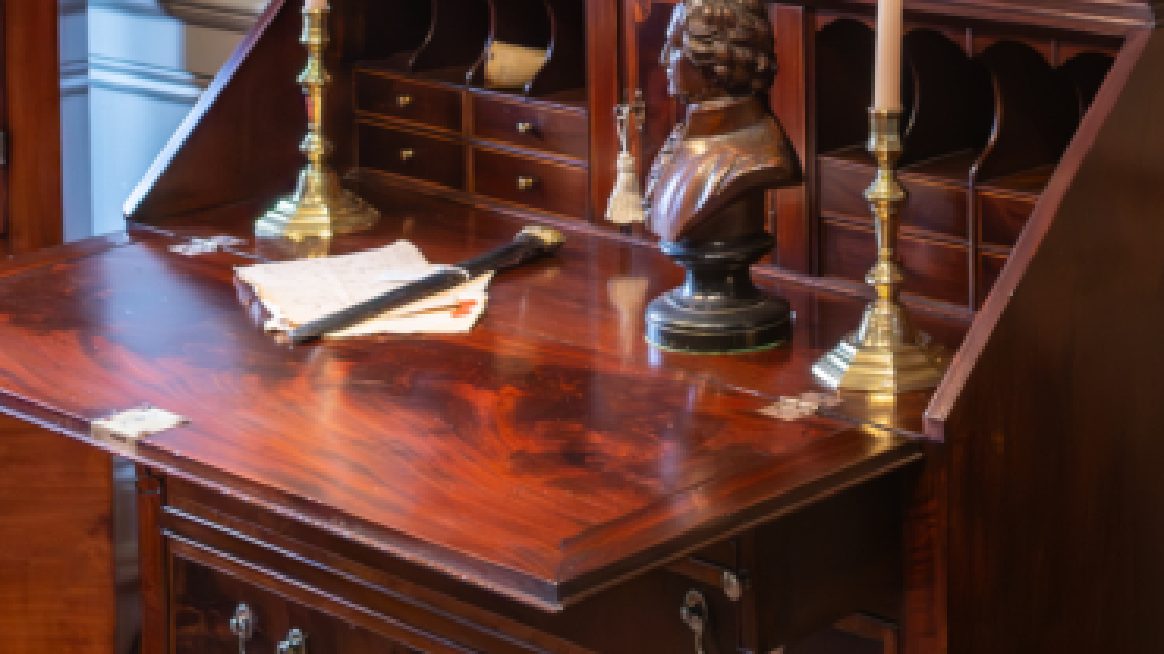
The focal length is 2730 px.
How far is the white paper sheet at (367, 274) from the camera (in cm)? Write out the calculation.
Endpoints: (237, 283), (485, 283)
Actual size ~ 22.6 cm
Apparent size = 485 - 237 = 248 px
Distance from the camera = focal length * actual size / apparent size = 2730 * 22.6 / 248 = 248.8 cm
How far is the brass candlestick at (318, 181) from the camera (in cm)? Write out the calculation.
Endpoints: (326, 5), (272, 242)
Actual size ~ 23.8 cm
Apparent size = sqrt((326 - 272)**2 + (242 - 5)**2) = 243 px
Distance from the camera = focal length * actual size / apparent size = 2730 * 23.8 / 243 = 267.4 cm
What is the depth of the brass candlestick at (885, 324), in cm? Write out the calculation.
Endpoints: (902, 115), (836, 392)
Actual size ~ 22.6 cm
Apparent size = sqrt((902 - 836)**2 + (392 - 115)**2) = 285 px
Distance from the camera = focal length * actual size / apparent size = 2730 * 22.6 / 285 = 216.5 cm
